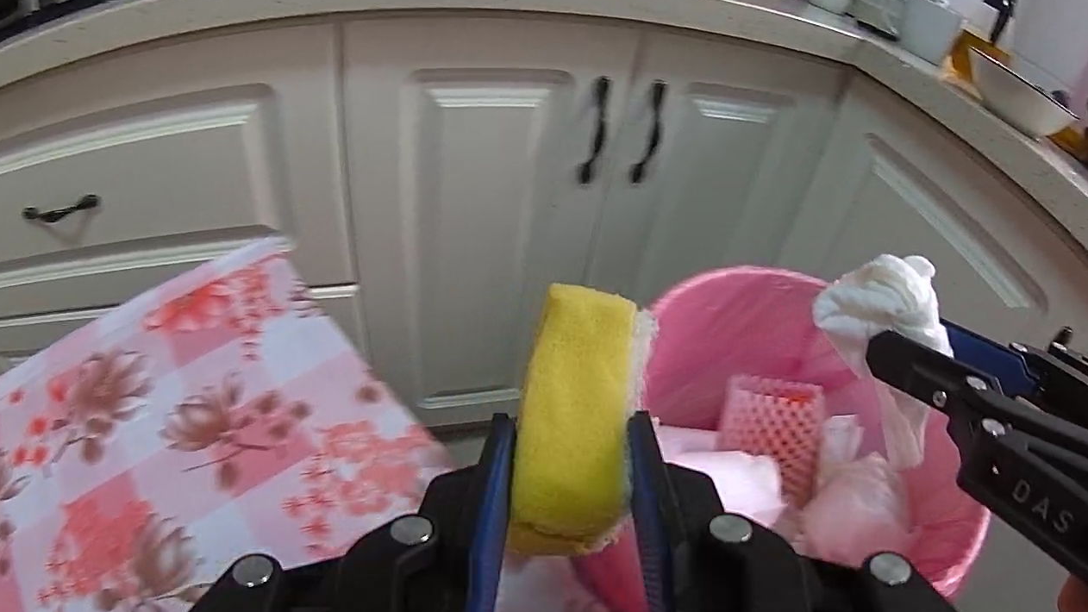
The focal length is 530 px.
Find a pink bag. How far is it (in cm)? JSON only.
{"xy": [744, 318], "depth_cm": 35.8}
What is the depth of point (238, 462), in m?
0.248
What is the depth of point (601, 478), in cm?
11.1
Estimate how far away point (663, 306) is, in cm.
29.4
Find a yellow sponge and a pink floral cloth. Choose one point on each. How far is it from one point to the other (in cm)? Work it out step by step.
Yellow sponge: at (572, 431), depth ≈ 11.6 cm
Pink floral cloth: at (208, 423), depth ≈ 26.0 cm
Gap in the image plane ≈ 22.3 cm
Depth gap = 26.0 − 11.6 = 14.4 cm
Total distance = √(gap in the image plane² + depth gap²) = √(22.3² + 14.4²) = 26.5 cm
